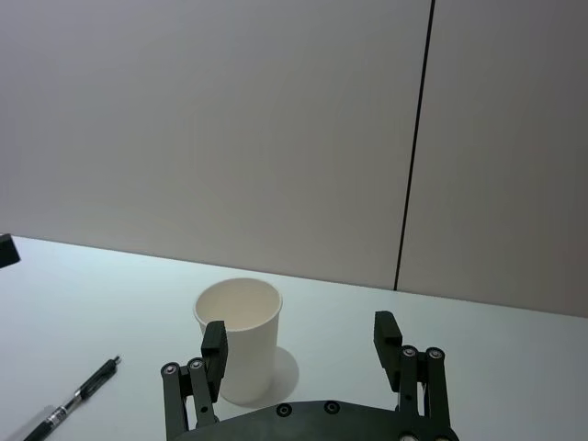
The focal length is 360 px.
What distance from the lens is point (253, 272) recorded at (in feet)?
2.026

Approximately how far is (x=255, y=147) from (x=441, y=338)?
0.362 meters

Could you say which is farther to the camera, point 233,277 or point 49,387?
point 233,277

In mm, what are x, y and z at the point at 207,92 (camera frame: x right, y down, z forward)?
(-120, -180, 506)

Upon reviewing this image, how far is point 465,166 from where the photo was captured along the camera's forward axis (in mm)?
448

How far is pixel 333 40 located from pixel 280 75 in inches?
3.08

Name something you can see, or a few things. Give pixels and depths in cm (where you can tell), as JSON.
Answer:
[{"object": "white paper cup", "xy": [246, 323]}, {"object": "black pen", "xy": [79, 398], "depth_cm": 39.9}]

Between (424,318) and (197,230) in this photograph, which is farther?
(197,230)

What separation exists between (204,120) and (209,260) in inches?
9.56

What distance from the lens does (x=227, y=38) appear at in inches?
18.36

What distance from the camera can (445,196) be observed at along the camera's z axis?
1.544 ft

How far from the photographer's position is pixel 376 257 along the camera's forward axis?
21.21 inches

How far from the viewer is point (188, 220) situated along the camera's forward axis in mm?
613

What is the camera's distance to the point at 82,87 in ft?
1.829

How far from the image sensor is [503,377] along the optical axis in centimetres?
41.9

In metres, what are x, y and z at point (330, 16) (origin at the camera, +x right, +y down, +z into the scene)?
(0.044, -0.240, 0.422)

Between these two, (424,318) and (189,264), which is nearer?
(424,318)

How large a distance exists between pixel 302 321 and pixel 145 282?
273 mm
